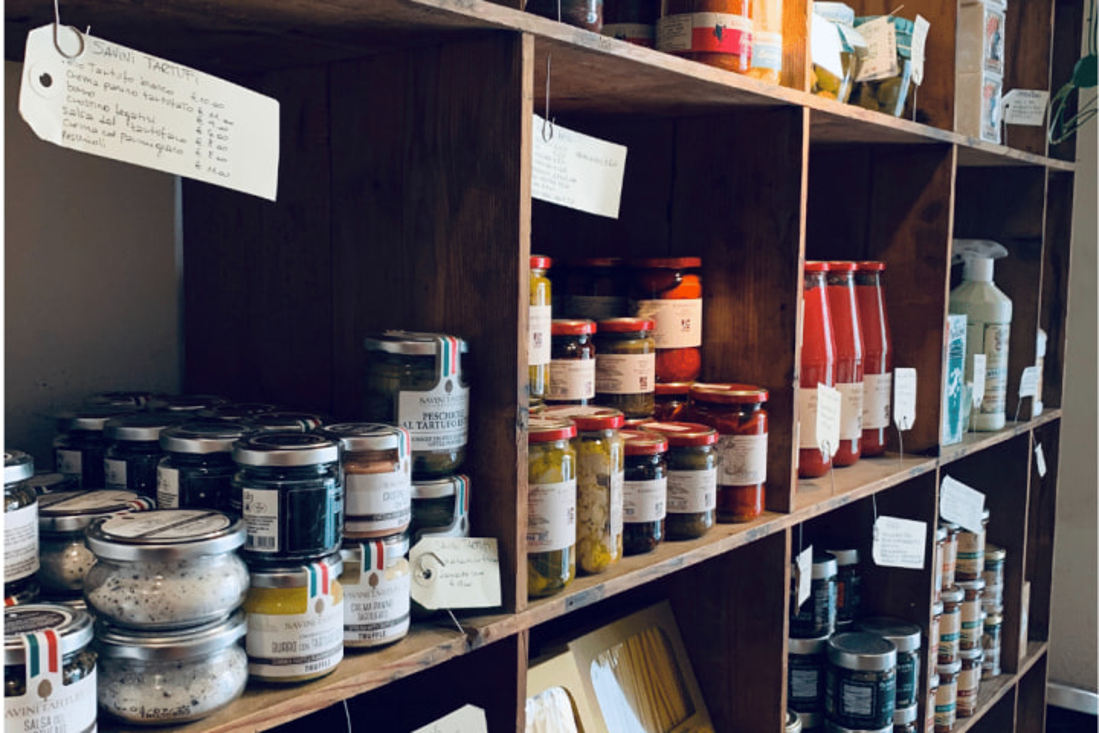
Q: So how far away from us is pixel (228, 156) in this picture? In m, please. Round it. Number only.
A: 1.2
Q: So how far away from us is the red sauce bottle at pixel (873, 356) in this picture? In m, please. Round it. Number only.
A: 1.9
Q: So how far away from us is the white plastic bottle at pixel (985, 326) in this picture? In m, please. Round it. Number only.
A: 2.1
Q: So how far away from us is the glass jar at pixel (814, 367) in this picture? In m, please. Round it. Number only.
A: 1.8
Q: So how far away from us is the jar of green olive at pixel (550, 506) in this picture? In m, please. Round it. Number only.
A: 1.3
